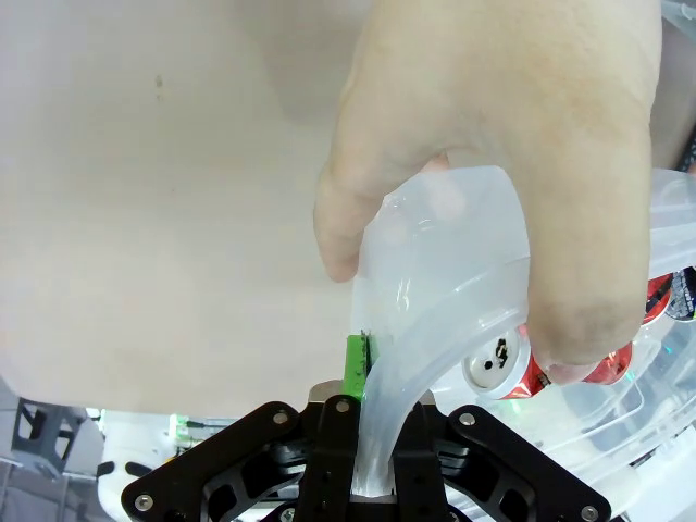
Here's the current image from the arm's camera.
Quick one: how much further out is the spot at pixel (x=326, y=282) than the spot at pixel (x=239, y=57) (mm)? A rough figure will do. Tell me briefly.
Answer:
I'd say 137 millimetres.
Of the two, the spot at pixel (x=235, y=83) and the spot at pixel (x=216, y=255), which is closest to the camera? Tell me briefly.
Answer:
Pretty sure it's the spot at pixel (x=235, y=83).
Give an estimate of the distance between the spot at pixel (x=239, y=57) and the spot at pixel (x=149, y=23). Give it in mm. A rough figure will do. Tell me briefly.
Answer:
About 76 millimetres apart.
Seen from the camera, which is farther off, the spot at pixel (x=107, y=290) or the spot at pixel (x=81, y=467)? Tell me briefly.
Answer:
It's the spot at pixel (x=81, y=467).
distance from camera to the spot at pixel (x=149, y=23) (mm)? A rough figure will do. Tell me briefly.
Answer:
Somewhere near 223 millimetres.
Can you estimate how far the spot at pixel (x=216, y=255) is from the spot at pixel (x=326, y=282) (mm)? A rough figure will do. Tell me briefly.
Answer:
That's roughly 111 millimetres.
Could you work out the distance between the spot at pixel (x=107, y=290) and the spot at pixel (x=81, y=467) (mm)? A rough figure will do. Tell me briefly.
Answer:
Roughly 3017 millimetres in a straight line.
